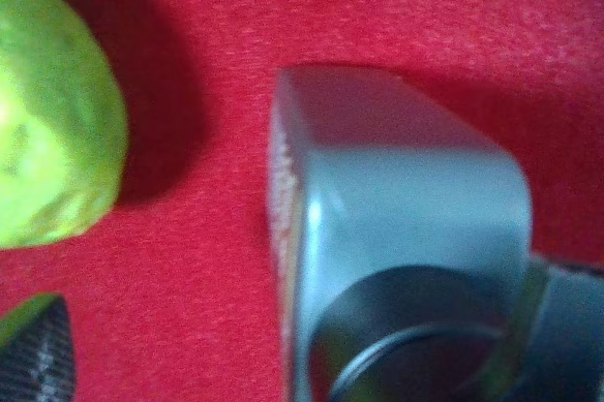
Operator: Guess how far the green fruit located at (32, 102) is from the lens.
Robot: 13.0 cm
Operator: Which way is the bottle located at (404, 206) from the gripper, left or right?
Robot: Right
Operator: I'm the arm. In my wrist camera, how far is the green fruit located at (32, 102) above or below where I'm pointing?
Robot: Up: 3.6 cm
Operator: How far off is the bottle located at (404, 206) from whoever took this picture?
Robot: 9.2 cm
